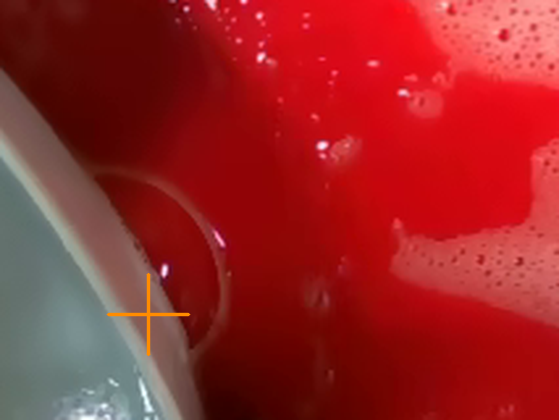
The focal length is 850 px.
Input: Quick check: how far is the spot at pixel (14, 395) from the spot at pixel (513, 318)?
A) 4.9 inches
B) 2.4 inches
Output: B
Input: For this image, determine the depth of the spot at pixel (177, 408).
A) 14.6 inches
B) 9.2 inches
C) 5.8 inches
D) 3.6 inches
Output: D
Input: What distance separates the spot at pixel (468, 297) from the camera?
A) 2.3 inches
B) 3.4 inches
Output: B
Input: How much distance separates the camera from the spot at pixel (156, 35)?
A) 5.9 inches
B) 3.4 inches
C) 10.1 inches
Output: B
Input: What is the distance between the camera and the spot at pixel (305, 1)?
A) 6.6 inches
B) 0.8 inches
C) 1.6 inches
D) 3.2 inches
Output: D
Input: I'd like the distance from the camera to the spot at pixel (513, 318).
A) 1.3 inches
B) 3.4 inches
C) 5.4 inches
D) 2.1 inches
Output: B
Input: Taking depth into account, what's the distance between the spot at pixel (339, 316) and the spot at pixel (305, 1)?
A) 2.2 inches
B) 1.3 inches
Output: B
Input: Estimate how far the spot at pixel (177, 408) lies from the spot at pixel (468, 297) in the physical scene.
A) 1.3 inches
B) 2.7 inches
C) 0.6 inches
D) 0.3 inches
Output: A
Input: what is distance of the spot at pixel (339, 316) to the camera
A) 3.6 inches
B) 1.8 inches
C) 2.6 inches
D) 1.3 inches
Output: A
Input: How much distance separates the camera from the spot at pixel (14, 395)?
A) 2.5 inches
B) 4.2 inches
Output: B
